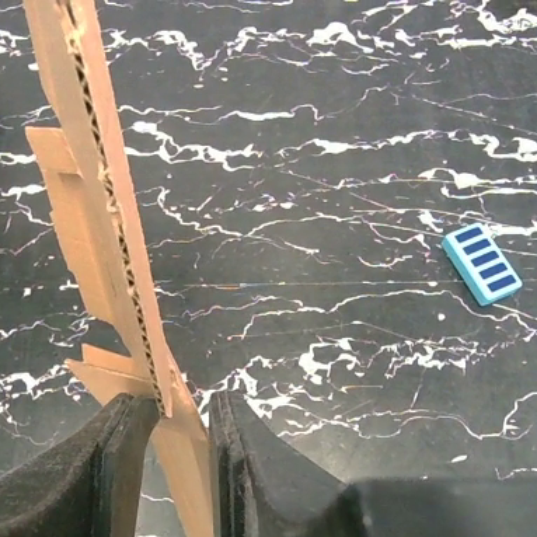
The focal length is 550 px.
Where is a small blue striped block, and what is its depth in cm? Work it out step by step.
Pixel: (487, 272)
Opposite edges: (460, 230), (503, 297)
Size in pixels = sqrt((503 - 460)^2 + (297 - 230)^2) = 80 px
True size ≈ 5.9 cm
Distance = focal length * true size / size in pixels = 550 * 5.9 / 80 = 40.6 cm
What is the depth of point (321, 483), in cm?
8.3
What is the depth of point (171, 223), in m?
0.45
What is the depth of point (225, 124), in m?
0.48
